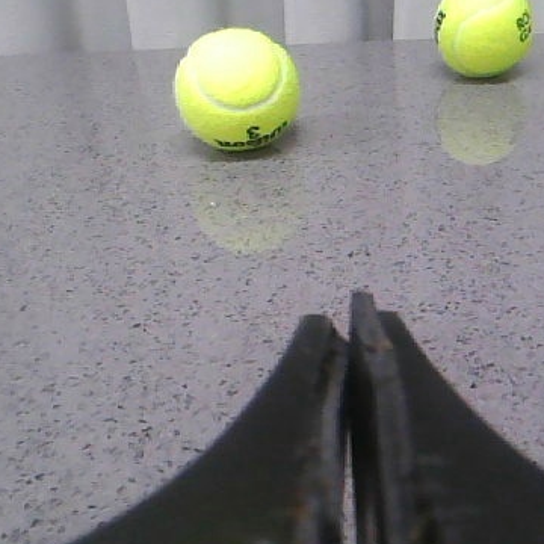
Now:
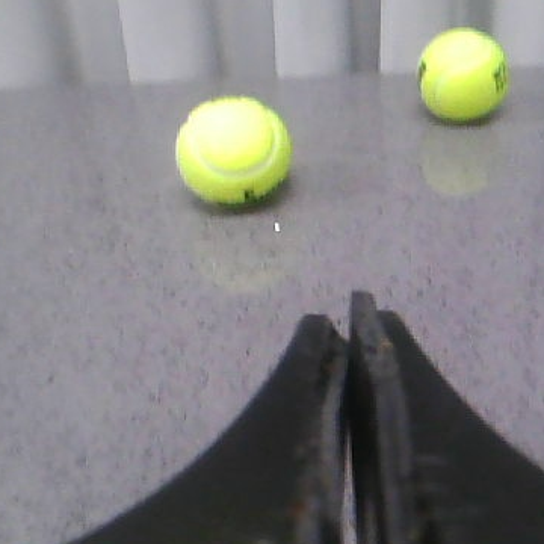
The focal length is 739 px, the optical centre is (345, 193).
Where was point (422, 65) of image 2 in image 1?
[440, 14]
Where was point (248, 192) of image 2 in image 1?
[252, 129]
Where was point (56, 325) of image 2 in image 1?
[37, 258]
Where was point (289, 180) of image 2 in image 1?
[297, 126]
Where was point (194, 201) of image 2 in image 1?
[194, 148]
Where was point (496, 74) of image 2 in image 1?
[519, 22]
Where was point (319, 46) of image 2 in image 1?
[330, 10]
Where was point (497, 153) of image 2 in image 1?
[521, 104]
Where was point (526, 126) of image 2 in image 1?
out of view
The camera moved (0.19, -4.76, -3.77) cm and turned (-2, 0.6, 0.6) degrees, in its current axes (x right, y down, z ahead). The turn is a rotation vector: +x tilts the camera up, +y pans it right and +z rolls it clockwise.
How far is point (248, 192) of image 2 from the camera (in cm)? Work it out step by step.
Match in image 1: (252, 129)
Lens distortion: small
Corrected for the turn = (252, 129) rotated by (2, -0.6, -0.6) degrees = (243, 104)
Disparity in y = 104 - 192 = -88 px
Pixels from centre = 104 - 193 = -89 px
Depth = (focal length * move down - pixels from centre * move ahead) / disparity = (739 * (-4.76) - (-89) * (-3.77)) / (-88) = (-3517.64 - 335.53) / (-88) = -3853.17 / (-88) = 43.8 cm
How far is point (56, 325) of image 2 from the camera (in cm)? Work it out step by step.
Match in image 1: (37, 258)
Lens distortion: small
Corrected for the turn = (37, 258) rotated by (2, -0.6, -0.6) degrees = (29, 236)
Disparity in y = 236 - 325 = -89 px
Pixels from centre = 236 - 193 = 43 px
Depth = (focal length * move down - pixels from centre * move ahead) / disparity = (739 * (-4.76) - 43 * (-3.77)) / (-89) = (-3517.64 - (-162.11)) / (-89) = -3355.53 / (-89) = 37.7 cm
